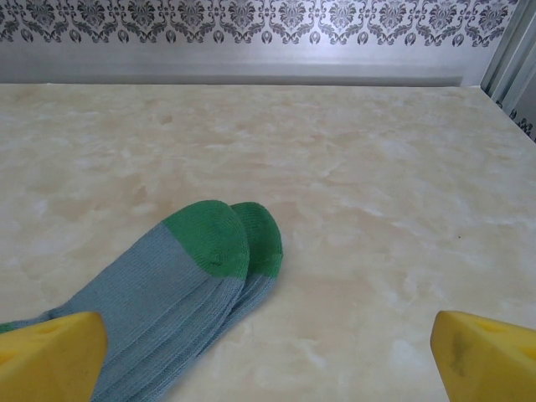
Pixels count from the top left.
To center on the sock at column 179, row 276, the arm must translate left.
From the lens, the sock at column 179, row 276 is about 0.20 m away.
